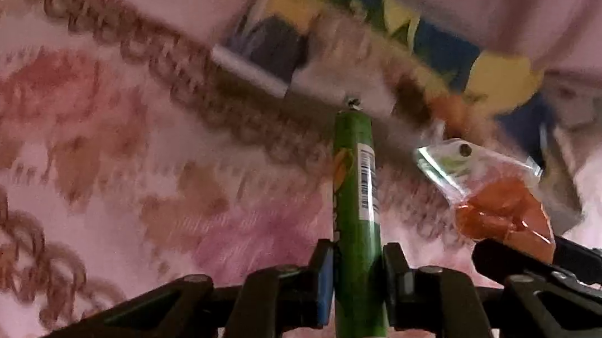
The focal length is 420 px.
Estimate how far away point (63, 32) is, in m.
0.218
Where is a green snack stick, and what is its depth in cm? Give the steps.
Location: (354, 211)
Endpoints: (334, 233), (379, 231)
Size in the image = sqrt((379 - 334)^2 + (233 - 231)^2) = 45 px
Physical size ≈ 1.7 cm
Distance from the camera = focal length * physical size / size in the image = 420 * 1.7 / 45 = 15.9 cm
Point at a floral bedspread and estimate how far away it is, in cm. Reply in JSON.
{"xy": [47, 100], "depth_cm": 19.1}
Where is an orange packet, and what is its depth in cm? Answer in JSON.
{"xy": [500, 211], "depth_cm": 20.7}
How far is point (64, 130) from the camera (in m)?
0.187
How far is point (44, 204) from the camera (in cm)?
15.7
